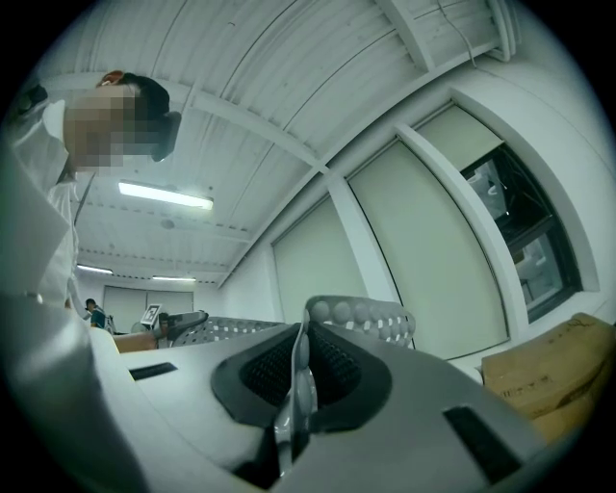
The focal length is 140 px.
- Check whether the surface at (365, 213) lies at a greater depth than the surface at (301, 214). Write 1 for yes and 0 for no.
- 0
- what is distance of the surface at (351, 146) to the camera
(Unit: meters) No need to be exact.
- 1.4 m
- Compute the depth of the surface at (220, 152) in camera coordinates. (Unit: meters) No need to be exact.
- 1.3 m
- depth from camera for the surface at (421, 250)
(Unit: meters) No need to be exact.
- 1.1 m
